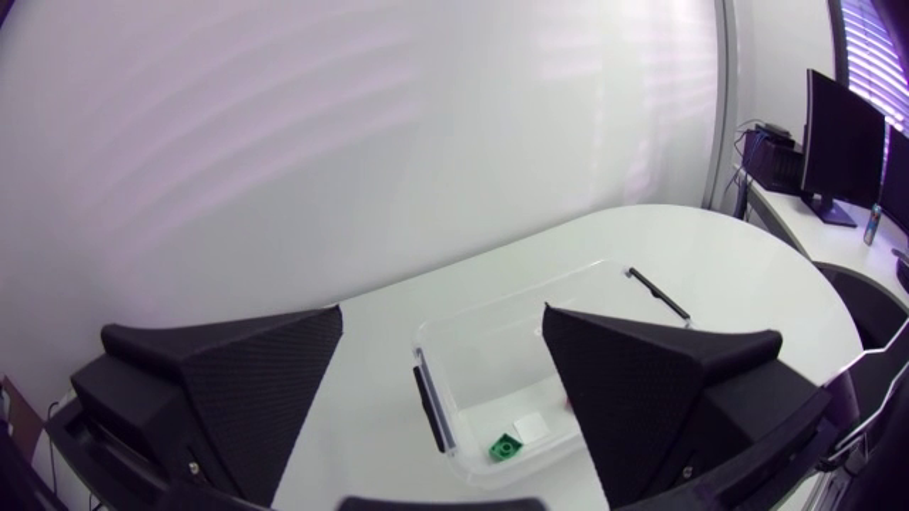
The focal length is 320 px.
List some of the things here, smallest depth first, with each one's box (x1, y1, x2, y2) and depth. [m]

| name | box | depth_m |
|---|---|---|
| green toy block | [489, 434, 523, 463] | 0.335 |
| clear plastic container | [415, 261, 685, 490] | 0.387 |

